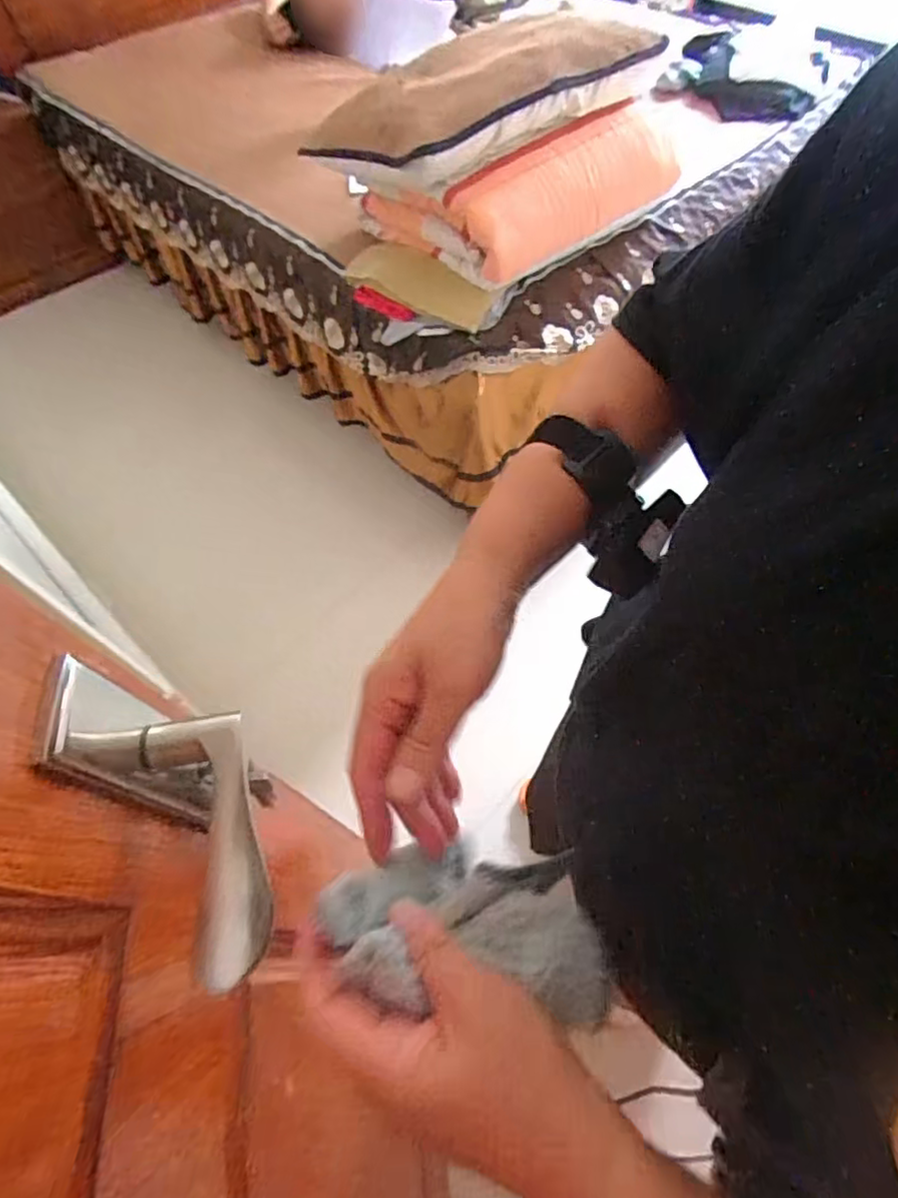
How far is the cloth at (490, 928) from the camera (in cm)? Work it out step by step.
Edges: (316, 929), (603, 949)
Actual size ≈ 13.0 cm
Apparent size = √((603 − 316)² + (949 − 929)²) = 288 px
Focal length ≈ 630 px
Depth = focal length × actual size / apparent size = 630 × 13.0 / 288 = 28.4 cm
